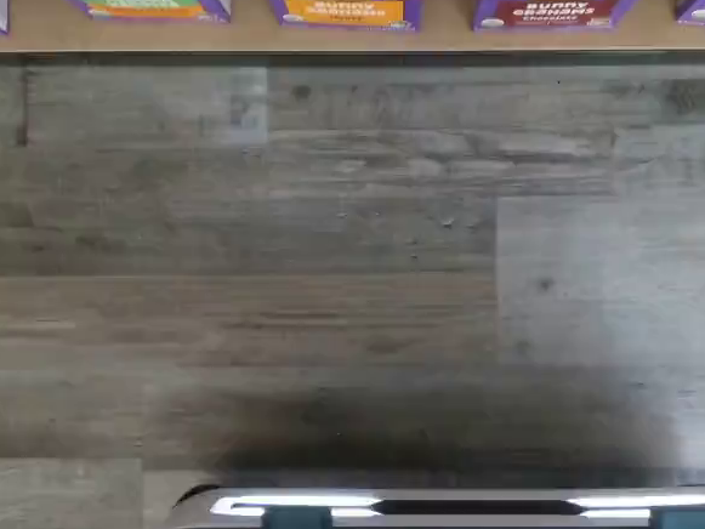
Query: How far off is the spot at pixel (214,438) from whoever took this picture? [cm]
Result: 80
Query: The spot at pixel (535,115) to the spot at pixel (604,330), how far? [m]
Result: 0.24
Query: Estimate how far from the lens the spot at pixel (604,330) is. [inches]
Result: 31
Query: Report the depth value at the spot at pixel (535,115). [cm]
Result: 79
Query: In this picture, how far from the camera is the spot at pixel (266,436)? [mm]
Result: 797
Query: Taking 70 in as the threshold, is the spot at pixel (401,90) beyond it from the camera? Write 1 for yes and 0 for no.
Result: 0
